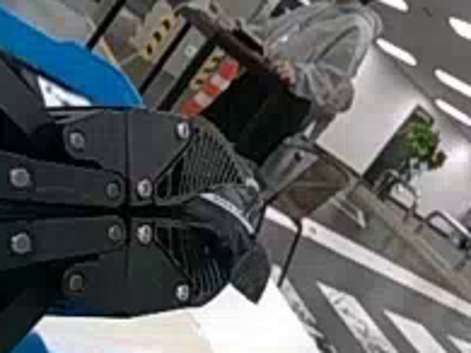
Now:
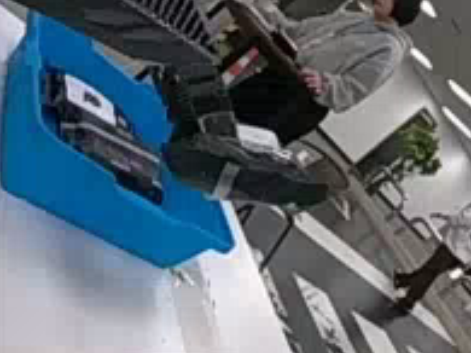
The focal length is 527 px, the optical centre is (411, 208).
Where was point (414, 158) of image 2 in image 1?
[418, 155]
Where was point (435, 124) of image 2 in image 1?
[433, 119]
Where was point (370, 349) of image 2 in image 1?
[409, 343]
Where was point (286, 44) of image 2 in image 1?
[249, 39]
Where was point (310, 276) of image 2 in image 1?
[334, 283]
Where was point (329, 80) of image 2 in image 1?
[303, 70]
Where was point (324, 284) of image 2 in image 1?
[351, 288]
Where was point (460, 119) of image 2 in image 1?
[455, 108]
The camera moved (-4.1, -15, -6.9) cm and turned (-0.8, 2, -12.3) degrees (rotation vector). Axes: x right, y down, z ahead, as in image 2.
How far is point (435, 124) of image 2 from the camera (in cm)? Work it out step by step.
Match in image 1: (433, 119)
Lens distortion: small
Without the rotation = (433, 119) rotated by (0.8, -2, 12.3) degrees = (434, 116)
Shift in y = 116 - 124 = -8 px, too small to triangulate
Estimated depth ≈ 656.9 cm
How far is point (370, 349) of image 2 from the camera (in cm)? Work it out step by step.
Match in image 1: (409, 343)
Lens distortion: small
Without the rotation = (409, 343) rotated by (0.8, -2, 12.3) degrees = (363, 330)
Shift in y = 330 - 349 = -19 px
Pixels from centre = 330 - 208 = 122 px
Depth = (focal length × move down - pixels from centre × move ahead) / shift = (527 × (-15) - 122 × (-6.9)) / (-19) = (-7905 - (-841.8)) / (-19) = -7063.2 / (-19) = 371.7 cm
